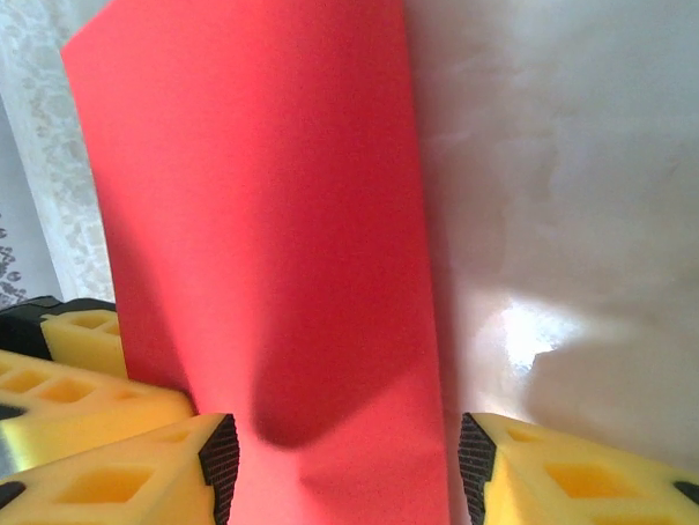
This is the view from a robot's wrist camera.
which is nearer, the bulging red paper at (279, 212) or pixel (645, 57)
pixel (645, 57)

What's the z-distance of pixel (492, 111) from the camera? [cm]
roughly 8 cm

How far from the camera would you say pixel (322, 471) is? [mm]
roughly 108 mm

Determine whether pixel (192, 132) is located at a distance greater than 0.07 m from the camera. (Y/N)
Y

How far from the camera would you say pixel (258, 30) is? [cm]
roughly 9 cm

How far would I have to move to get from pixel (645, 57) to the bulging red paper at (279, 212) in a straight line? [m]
roughly 0.07 m

